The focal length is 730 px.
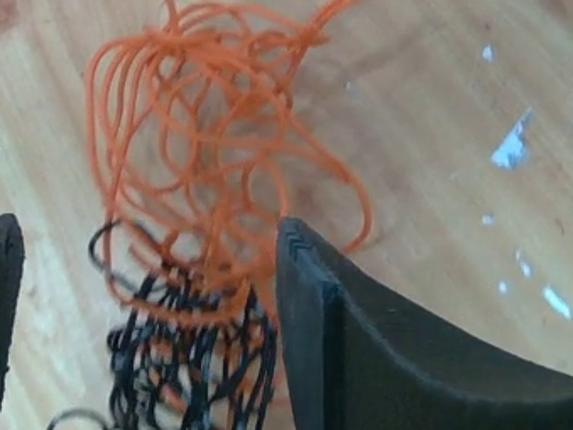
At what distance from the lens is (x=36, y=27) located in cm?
24.0

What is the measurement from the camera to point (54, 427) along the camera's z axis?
222mm

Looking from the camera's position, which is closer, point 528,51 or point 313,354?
point 313,354

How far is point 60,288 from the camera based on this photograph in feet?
0.745

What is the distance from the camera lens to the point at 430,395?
2.57 inches

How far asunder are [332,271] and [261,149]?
11.3cm

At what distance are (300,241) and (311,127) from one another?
0.096 meters

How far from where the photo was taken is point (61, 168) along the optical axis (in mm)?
232

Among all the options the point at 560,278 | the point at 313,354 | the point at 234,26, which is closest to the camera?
the point at 313,354

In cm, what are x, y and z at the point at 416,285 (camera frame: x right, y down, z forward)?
(3.5, 1.9, 21.0)

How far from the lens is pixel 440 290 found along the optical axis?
0.686ft

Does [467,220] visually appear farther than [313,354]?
Yes

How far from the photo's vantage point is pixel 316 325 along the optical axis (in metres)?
0.109

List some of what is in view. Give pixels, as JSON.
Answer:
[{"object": "tangled orange cable", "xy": [213, 112]}]

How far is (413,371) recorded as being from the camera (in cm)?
7.6

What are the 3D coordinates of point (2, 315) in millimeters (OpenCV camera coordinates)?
(-51, 18, 127)

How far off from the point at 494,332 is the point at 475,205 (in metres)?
0.034

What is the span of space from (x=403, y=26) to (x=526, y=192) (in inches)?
2.32
